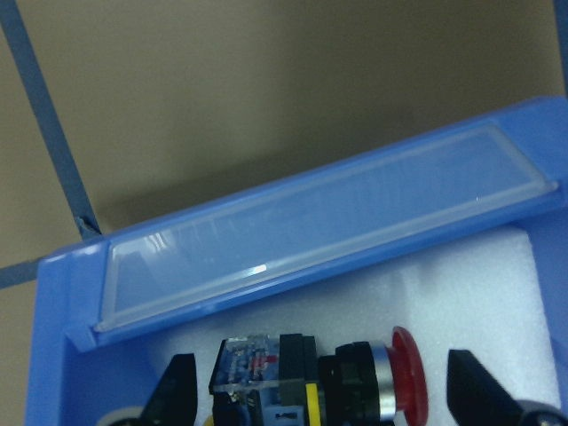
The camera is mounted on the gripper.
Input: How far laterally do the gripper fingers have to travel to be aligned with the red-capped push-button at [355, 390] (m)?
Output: 0.012 metres right.
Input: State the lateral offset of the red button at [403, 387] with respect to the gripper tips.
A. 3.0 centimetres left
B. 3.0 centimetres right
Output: B
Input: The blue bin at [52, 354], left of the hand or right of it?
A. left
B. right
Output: A
